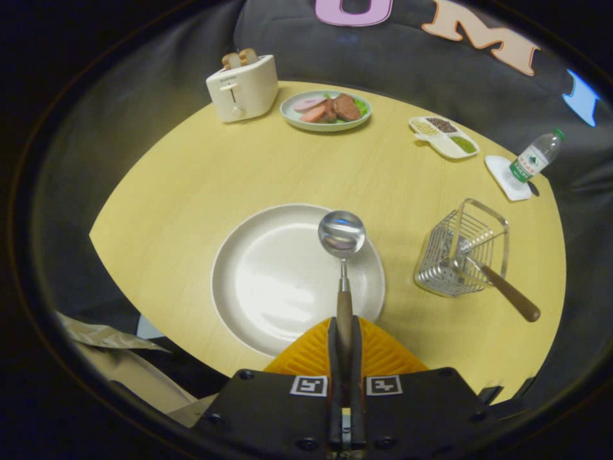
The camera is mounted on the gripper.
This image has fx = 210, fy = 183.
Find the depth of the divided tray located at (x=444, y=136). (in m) ~0.356 m.
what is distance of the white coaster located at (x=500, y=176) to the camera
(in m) ~0.302 m.
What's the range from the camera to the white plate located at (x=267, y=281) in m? ~0.261 m.
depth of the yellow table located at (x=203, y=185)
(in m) ~0.352 m.
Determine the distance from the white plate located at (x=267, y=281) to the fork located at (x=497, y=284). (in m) ~0.262 m.
